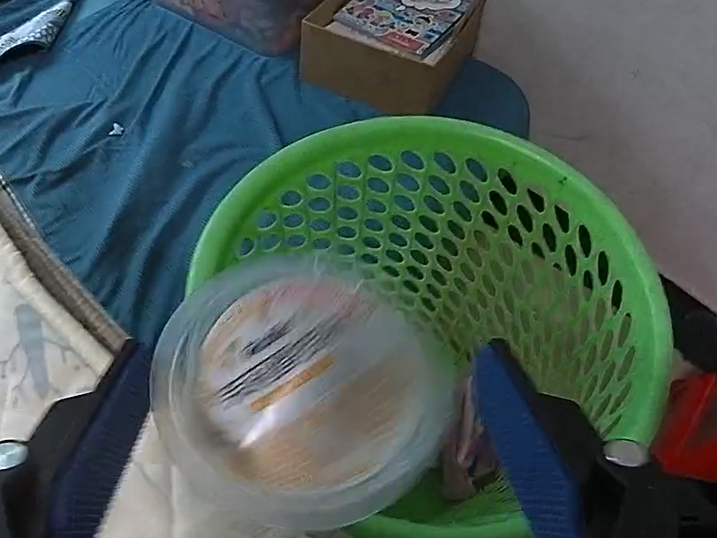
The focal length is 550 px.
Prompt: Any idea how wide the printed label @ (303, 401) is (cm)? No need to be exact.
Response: 4 cm

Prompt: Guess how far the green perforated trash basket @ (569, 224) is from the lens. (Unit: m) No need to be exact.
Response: 0.34 m

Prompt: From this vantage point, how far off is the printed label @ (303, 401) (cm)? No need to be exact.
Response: 12 cm

